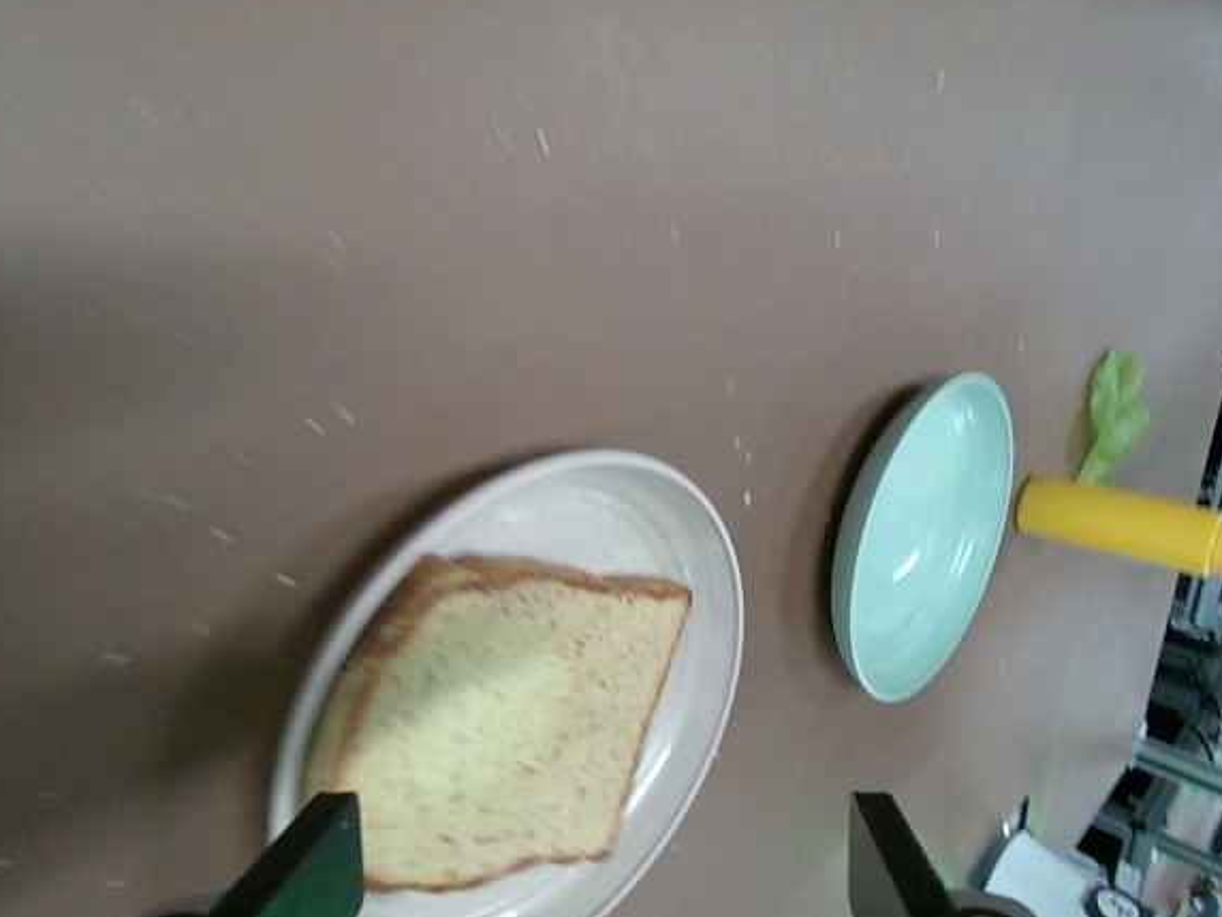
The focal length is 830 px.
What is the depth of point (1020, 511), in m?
0.671
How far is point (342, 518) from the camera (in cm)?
24.2
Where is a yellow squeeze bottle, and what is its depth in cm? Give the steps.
Position in the image: (1188, 539)
Edges: (1150, 562), (1162, 501)
Span in pixels = sqrt((1162 - 1150)**2 + (562 - 501)**2) = 62 px
Physical span ~ 4.7 cm
Depth = focal length * physical span / span in pixels = 830 * 4.7 / 62 = 62.9 cm
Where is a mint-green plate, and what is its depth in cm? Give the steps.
Position in the image: (921, 529)
Edges: (867, 691), (973, 372)
Span in pixels = sqrt((973 - 867)**2 + (691 - 372)**2) = 336 px
Physical span ~ 19.6 cm
Depth = focal length * physical span / span in pixels = 830 * 19.6 / 336 = 48.4 cm
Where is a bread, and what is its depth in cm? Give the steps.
Position in the image: (490, 710)
Edges: (433, 889), (535, 563)
Span in pixels = sqrt((535 - 433)**2 + (889 - 563)**2) = 342 px
Physical span ~ 11.5 cm
Depth = focal length * physical span / span in pixels = 830 * 11.5 / 342 = 27.9 cm
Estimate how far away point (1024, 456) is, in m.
0.648
